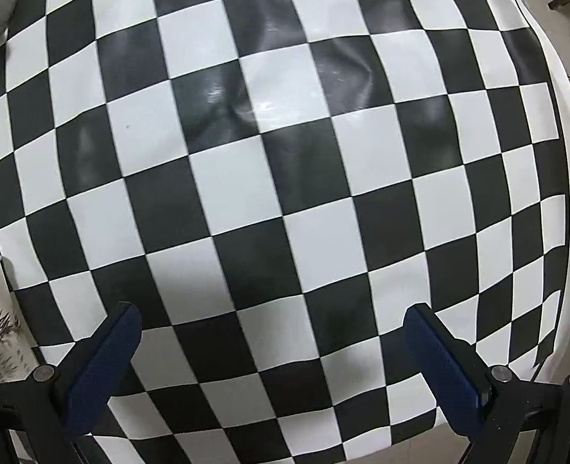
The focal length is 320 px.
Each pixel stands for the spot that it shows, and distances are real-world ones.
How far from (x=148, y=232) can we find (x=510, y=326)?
0.273 meters

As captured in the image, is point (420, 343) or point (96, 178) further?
point (96, 178)

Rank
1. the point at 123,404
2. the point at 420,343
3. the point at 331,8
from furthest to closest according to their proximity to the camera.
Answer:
the point at 123,404
the point at 331,8
the point at 420,343

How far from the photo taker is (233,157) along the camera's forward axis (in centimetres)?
16.1

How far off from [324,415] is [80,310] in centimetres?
17.8

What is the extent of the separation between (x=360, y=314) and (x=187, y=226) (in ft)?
0.370

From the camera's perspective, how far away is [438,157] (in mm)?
171

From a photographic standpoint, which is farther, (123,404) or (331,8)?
(123,404)

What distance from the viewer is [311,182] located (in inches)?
6.56

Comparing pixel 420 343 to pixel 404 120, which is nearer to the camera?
pixel 420 343

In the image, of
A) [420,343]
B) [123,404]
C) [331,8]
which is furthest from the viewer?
[123,404]

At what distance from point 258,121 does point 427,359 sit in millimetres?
135

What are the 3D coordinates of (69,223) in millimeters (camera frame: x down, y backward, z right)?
(-3, -157, -128)

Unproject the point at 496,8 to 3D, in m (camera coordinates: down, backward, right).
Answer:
(-0.167, -0.155, 0.167)

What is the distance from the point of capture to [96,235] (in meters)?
0.160

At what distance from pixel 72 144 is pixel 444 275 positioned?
0.243m

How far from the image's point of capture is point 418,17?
0.154m

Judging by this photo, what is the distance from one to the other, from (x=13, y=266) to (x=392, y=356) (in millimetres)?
266

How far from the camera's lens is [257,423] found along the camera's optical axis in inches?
7.53

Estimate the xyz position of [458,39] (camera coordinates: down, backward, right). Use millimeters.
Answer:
(-126, -159, 118)

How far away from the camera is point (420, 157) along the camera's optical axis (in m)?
0.170

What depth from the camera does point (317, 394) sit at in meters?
0.190

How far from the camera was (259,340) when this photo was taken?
0.179 m
